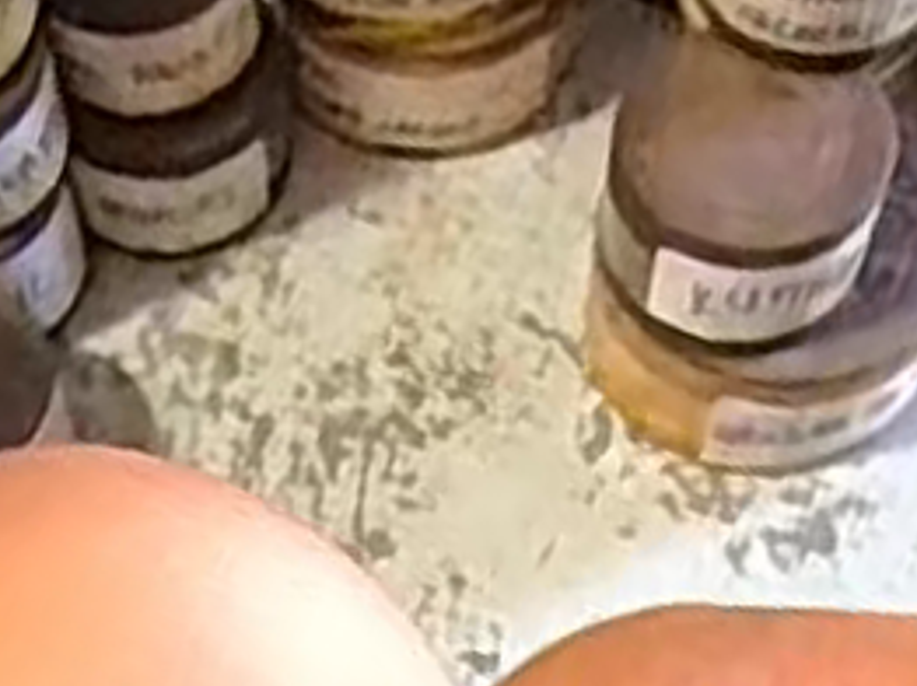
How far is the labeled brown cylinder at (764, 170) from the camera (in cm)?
55.9
